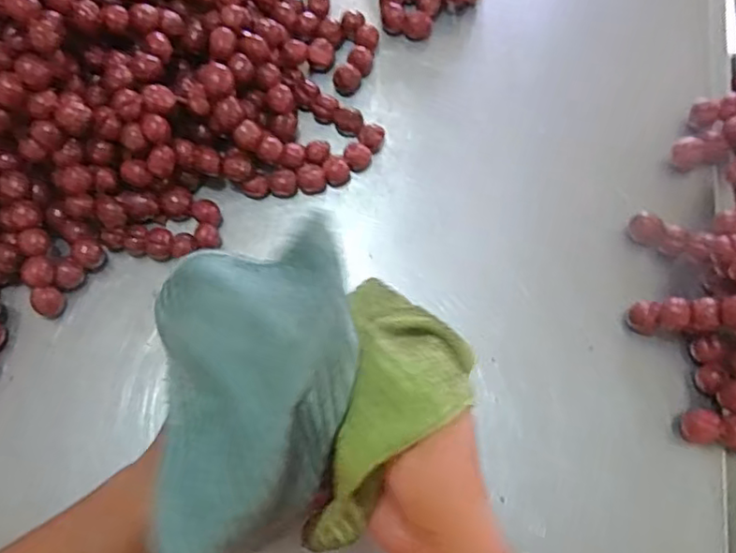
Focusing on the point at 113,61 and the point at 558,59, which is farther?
the point at 558,59

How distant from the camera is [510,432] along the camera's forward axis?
68.0cm

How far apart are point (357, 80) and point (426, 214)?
7.87 inches

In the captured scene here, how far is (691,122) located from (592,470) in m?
0.448

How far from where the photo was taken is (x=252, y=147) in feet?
2.450

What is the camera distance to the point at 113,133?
69.1 cm

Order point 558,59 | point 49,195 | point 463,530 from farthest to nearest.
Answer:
point 558,59
point 49,195
point 463,530

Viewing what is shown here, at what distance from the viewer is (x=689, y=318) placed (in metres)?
0.678

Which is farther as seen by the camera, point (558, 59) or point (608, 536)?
point (558, 59)

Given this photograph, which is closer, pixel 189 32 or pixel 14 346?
pixel 14 346

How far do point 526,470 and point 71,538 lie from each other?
1.535ft

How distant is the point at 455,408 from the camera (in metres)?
0.326

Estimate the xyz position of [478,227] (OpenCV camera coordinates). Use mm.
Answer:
(135, -60, 770)

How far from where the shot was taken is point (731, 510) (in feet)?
2.106

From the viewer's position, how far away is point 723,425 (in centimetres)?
65.4

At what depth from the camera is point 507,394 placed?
0.695 metres

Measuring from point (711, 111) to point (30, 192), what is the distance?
0.821m

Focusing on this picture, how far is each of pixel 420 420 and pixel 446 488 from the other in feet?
0.178

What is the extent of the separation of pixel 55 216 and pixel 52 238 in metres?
0.033

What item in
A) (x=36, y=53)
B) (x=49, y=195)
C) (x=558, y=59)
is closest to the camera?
(x=36, y=53)

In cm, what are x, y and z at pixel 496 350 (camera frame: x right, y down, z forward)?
(14.6, 8.4, 71.2)

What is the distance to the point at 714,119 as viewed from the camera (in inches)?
31.16

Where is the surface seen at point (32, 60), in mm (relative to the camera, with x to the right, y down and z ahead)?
(-354, -227, 636)
